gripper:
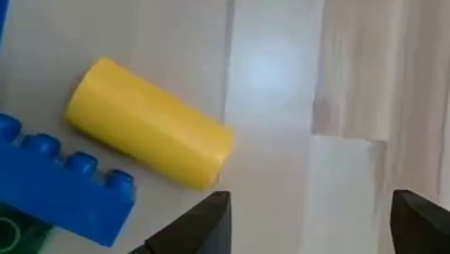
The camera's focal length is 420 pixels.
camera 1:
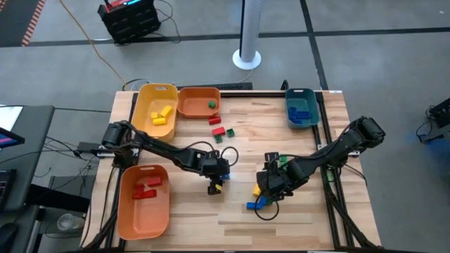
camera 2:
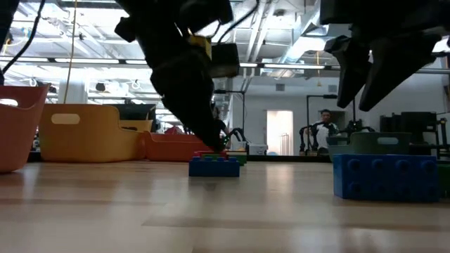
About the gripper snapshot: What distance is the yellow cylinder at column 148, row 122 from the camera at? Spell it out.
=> sixteen centimetres
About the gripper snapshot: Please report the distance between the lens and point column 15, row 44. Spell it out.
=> eighteen centimetres
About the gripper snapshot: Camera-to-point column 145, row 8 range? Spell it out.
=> nineteen centimetres
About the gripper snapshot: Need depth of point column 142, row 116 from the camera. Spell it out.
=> sixteen centimetres
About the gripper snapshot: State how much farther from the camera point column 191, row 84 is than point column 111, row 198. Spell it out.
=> four centimetres
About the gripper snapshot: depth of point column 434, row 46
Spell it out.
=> twenty-one centimetres
